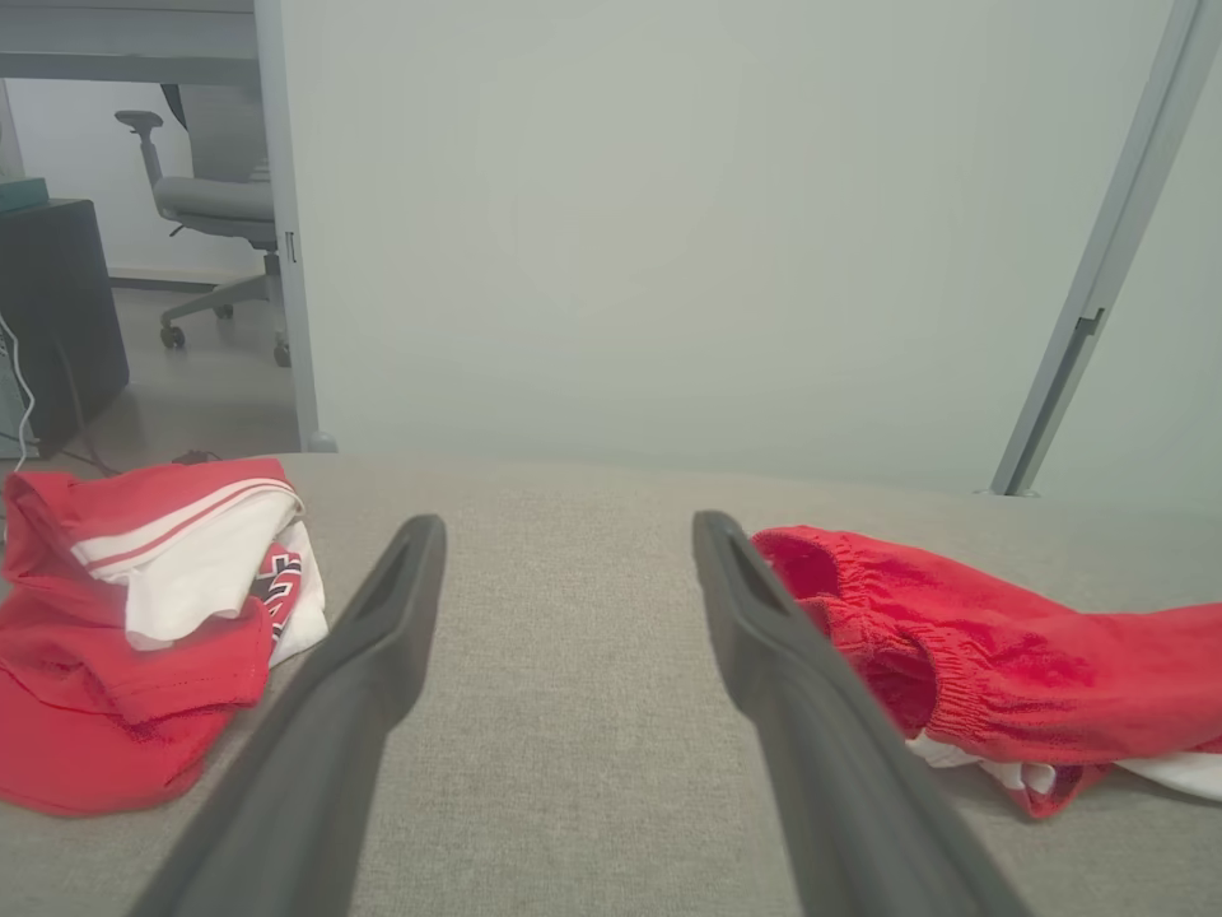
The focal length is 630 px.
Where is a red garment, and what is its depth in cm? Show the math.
Position in the image: (66, 721)
Opposite edges: (49, 473), (65, 814)
Apparent span = √((65 − 49)² + (814 − 473)²) = 341 px
True span ≈ 14.6 cm
Depth = focal length × true span ÷ apparent span = 630 × 14.6 ÷ 341 = 27.0 cm
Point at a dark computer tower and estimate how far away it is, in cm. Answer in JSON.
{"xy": [38, 240], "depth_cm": 124.5}
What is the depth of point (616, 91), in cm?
68.6
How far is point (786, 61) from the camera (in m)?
0.670
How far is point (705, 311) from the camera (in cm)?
79.4
